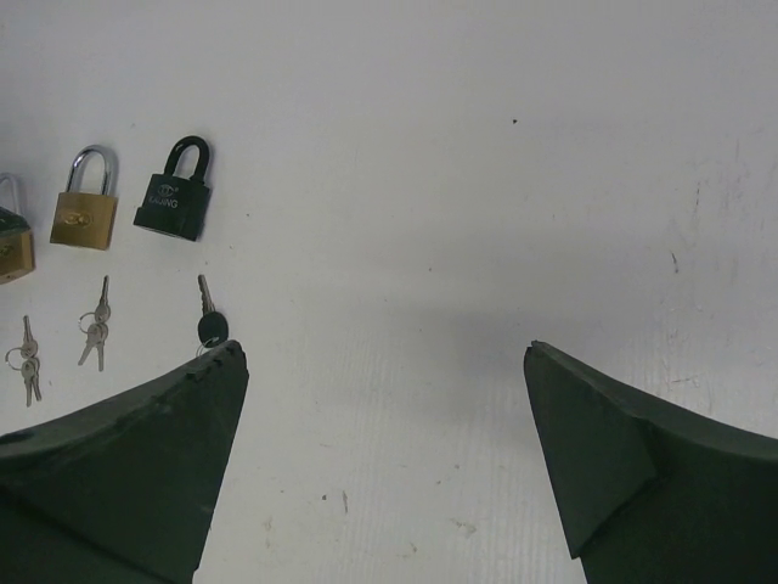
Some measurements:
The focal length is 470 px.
Quick one: is the gripper right or left of the black shackle at column 203, row 158 in the frame? Format: JSON
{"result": "right"}

What displacement of the black-headed key at column 210, row 320, in camera-frame left/right, up/down and forward/back, would make it coincide with the black shackle at column 203, row 158? Give it in cm. Count right and down and forward as positive. Format: JSON
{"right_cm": -1.2, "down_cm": -13.6, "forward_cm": 1.5}

